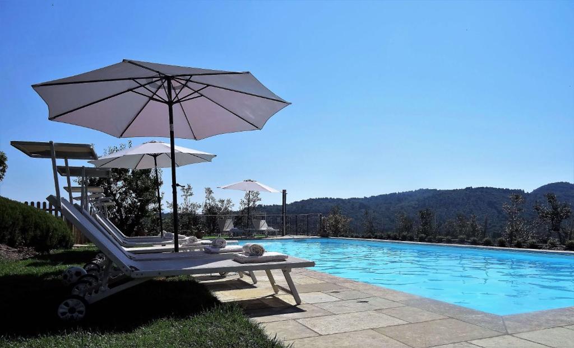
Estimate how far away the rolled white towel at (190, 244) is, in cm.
621.5
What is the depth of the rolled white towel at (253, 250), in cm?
420.7
